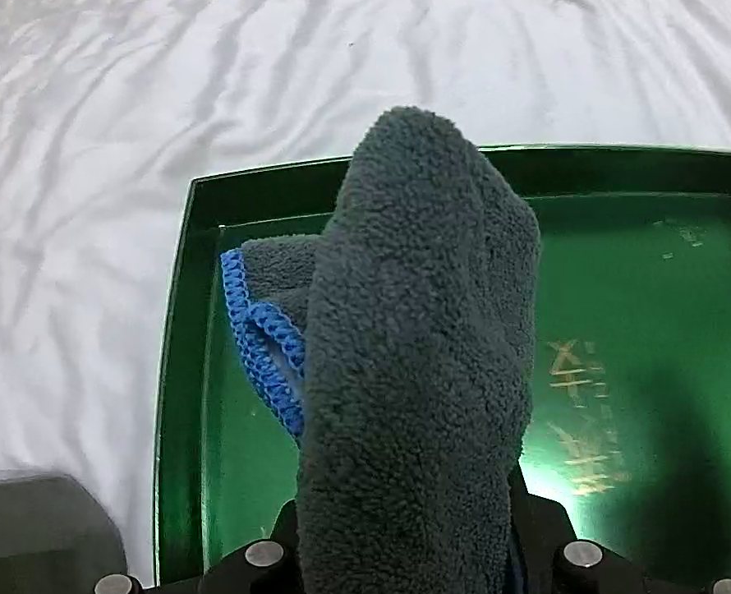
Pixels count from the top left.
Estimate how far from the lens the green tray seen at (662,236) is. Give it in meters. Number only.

0.209

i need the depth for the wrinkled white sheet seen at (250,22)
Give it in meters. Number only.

0.311

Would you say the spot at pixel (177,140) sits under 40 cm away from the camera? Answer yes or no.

Yes

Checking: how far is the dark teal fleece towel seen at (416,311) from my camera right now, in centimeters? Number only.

7.3

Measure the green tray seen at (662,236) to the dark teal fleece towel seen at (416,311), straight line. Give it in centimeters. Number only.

19.3

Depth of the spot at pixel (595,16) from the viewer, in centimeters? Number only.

30.5

